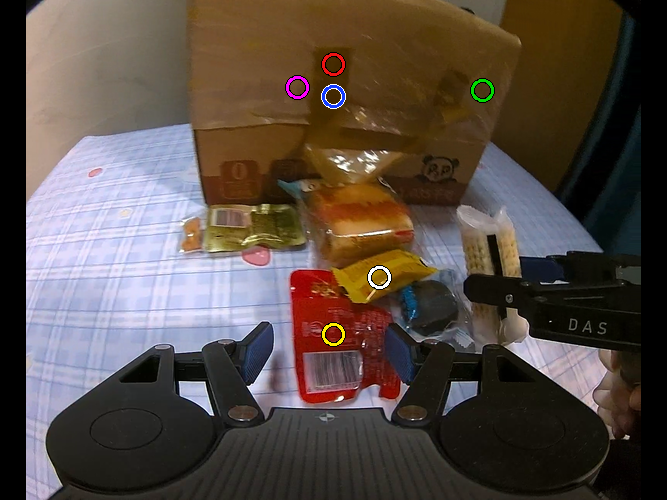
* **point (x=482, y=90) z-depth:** 20.3 cm
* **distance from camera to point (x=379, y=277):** 18.8 cm
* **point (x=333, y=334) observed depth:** 16.3 cm
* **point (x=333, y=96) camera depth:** 19.8 cm
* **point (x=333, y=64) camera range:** 17.8 cm
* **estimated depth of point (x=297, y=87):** 18.8 cm
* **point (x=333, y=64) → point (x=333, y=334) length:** 18.7 cm
